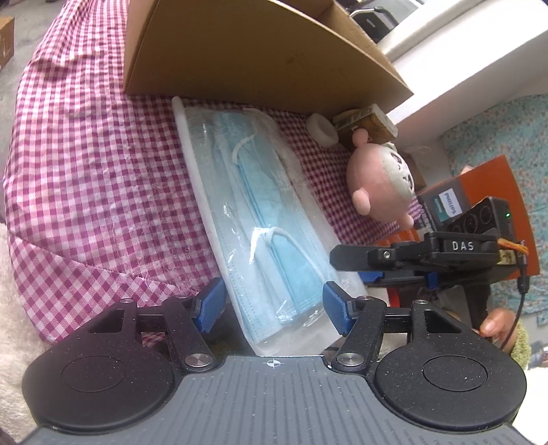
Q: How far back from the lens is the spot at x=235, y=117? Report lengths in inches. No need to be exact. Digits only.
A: 8
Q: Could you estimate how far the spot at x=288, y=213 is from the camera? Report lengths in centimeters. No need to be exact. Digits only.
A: 19
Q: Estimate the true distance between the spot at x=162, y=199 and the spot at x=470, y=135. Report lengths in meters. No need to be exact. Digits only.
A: 1.57
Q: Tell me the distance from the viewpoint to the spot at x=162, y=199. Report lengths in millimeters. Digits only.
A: 156
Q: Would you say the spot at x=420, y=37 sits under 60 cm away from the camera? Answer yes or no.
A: no
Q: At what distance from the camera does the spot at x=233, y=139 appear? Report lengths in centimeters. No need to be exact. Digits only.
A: 20
